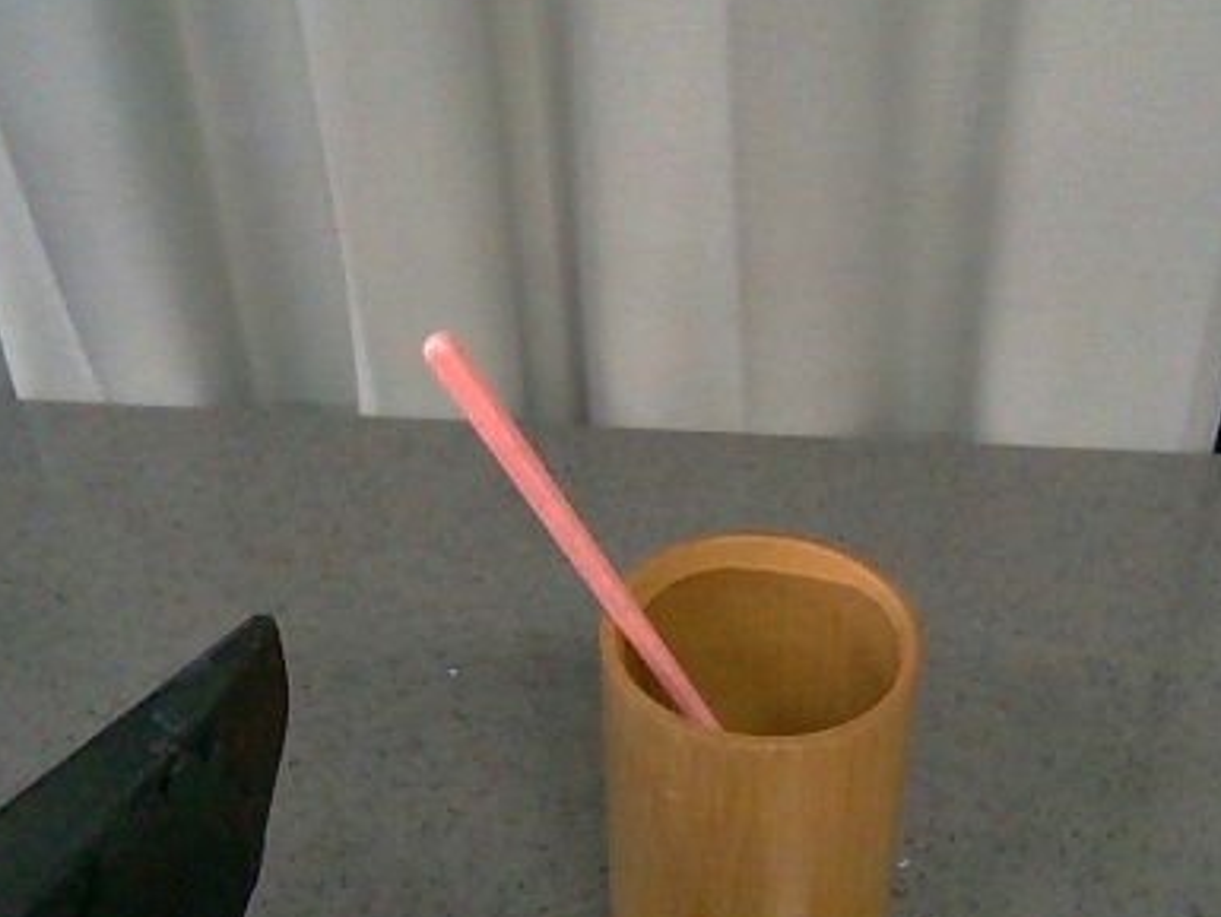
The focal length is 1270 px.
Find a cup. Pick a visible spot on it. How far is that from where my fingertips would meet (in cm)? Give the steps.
Where the fingertips would meet: at (777, 656), depth ≈ 10.0 cm
Cup: at (756, 829), depth ≈ 30.2 cm
Ahead = object depth - fingertip depth = 30.2 - 10.0 = 20.2 cm
Right of the fingertips ≈ 1.1 cm
Down from the fingertips ≈ 8.7 cm
Total distance = √(ahead² + right² + down²) = √(20.2² + 1.1² + 8.7²) = 22.0 cm
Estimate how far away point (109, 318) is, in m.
0.658
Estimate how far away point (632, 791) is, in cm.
31.8
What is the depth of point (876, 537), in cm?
57.0
